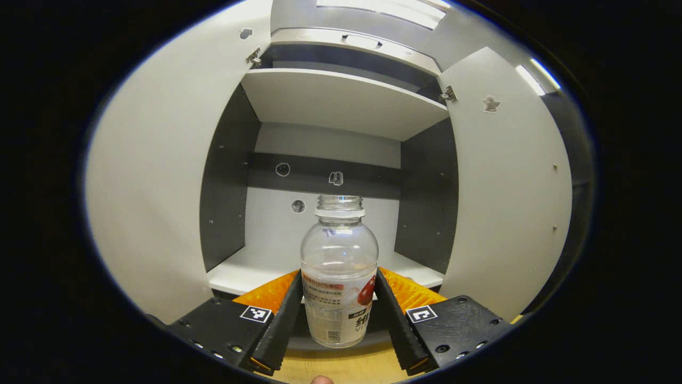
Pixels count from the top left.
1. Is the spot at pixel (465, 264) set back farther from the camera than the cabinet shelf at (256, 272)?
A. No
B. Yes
A
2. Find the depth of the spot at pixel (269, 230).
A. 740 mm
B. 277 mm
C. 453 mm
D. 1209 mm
C
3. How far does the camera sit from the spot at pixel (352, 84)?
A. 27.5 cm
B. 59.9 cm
A
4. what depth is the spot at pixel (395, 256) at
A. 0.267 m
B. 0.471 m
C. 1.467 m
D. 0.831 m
B
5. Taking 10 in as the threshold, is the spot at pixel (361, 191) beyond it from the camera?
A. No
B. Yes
B
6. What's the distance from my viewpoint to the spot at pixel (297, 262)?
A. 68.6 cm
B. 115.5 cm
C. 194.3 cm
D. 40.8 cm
D
